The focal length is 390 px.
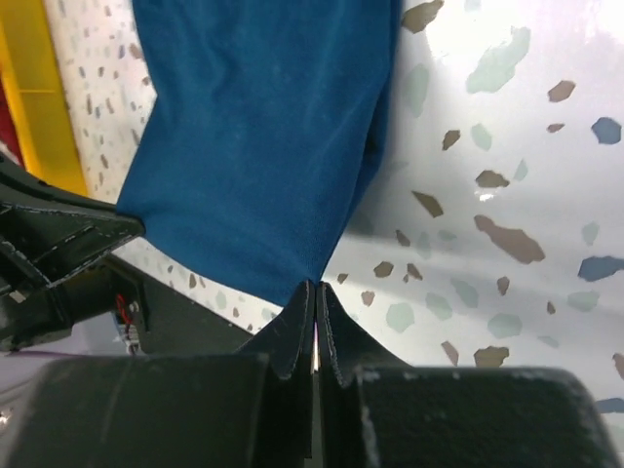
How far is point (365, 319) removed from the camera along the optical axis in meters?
0.23

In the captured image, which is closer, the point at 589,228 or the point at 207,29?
the point at 589,228

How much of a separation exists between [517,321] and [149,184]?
26.6 cm

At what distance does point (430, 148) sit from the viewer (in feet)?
0.57

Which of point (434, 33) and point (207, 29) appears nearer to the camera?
point (434, 33)

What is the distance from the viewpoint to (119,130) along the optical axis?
0.41 metres

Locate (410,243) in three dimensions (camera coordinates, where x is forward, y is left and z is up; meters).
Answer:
(0.194, -0.046, -0.002)

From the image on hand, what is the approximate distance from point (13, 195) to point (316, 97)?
0.729ft

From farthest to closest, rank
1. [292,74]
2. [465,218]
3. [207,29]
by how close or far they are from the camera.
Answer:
[207,29] > [292,74] > [465,218]

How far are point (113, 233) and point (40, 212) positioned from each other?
0.05 m

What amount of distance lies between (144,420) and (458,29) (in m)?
0.17

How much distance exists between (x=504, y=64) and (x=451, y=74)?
2.1 cm

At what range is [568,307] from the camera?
0.495 feet

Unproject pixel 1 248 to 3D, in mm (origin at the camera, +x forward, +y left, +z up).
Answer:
(263, 221, -6)

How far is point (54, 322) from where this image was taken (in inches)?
17.62

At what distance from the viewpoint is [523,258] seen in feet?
0.52

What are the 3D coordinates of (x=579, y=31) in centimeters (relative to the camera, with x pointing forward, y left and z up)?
(12.6, -8.7, 7.0)

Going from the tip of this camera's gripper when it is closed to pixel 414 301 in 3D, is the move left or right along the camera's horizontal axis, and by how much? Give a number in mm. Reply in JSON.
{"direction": "right", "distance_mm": 51}

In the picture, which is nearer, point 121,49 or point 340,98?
point 340,98

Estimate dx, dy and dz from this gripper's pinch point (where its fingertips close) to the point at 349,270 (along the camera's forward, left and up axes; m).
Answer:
(0.079, -0.019, 0.000)

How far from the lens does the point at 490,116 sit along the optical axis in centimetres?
15.2

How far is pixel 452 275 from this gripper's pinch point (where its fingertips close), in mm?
73

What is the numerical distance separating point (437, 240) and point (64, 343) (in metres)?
0.82

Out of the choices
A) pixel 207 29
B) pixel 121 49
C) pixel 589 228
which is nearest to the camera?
pixel 589 228

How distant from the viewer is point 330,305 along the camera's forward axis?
111 mm

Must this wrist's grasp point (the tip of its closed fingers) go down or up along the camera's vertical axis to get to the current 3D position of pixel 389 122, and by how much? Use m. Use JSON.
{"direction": "up", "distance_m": 0.074}

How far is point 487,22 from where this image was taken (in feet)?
0.47
